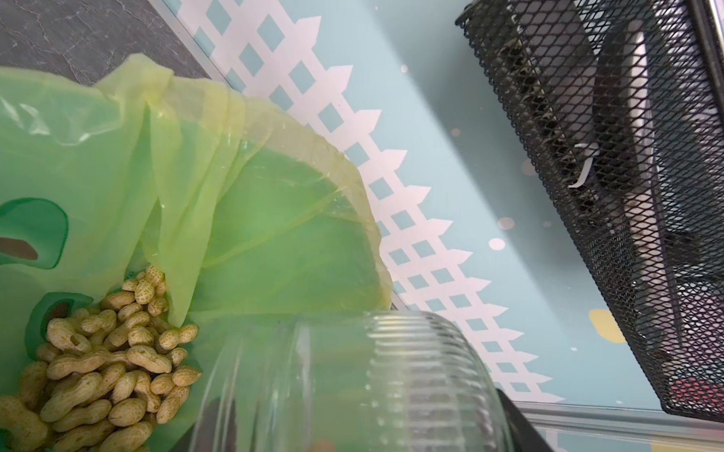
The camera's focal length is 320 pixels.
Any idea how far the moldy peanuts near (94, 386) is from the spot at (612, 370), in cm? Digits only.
69

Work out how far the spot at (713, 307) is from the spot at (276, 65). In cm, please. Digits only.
51

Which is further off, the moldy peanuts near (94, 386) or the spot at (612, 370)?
spot at (612, 370)

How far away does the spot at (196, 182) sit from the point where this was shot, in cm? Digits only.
14

